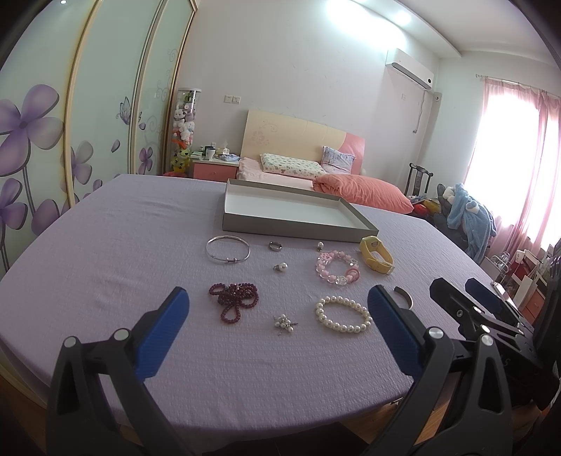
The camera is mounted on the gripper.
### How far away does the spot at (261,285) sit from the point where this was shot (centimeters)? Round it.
The spot at (261,285) appears at a camera distance of 27cm.

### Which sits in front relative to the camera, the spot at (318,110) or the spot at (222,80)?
Between the spot at (318,110) and the spot at (222,80), the one that comes first in depth is the spot at (222,80).

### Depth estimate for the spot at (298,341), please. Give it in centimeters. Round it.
In camera coordinates, the spot at (298,341) has a depth of 21cm.

